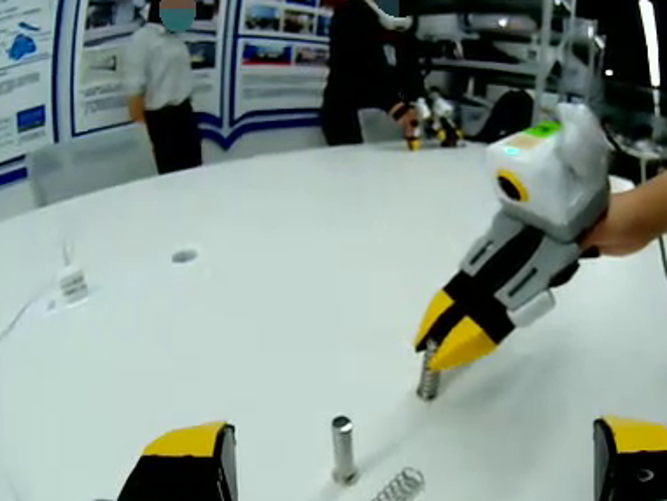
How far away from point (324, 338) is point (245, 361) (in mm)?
80

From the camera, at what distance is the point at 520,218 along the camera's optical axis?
243mm

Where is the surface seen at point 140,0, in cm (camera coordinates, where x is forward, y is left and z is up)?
(150.4, 114.7, 133.3)

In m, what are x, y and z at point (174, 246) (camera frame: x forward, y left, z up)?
(0.540, 0.249, 0.007)

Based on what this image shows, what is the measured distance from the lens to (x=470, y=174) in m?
1.015

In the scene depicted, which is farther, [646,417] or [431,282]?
[431,282]

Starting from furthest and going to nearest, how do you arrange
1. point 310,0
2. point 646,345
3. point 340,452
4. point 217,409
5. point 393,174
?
point 310,0 → point 393,174 → point 646,345 → point 217,409 → point 340,452

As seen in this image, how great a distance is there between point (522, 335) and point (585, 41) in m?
3.592

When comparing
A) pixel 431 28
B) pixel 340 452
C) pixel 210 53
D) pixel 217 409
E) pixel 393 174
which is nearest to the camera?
pixel 340 452

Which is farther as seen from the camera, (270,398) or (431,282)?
(431,282)

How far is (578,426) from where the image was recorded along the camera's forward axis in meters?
0.224

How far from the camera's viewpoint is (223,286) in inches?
17.22

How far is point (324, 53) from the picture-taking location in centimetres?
248.4

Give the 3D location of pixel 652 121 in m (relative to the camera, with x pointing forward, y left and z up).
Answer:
(3.226, -3.967, 1.720)

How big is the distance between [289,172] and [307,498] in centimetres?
85.6

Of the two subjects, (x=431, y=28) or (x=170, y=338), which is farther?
(x=431, y=28)

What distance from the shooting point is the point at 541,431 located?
22.7 centimetres

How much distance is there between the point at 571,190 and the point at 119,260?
0.562 m

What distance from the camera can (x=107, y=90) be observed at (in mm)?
1621

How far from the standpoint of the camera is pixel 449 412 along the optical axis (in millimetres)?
260

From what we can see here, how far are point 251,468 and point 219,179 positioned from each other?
794 millimetres

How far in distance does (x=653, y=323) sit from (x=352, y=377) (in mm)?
383

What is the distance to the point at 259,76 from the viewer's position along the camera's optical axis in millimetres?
2238
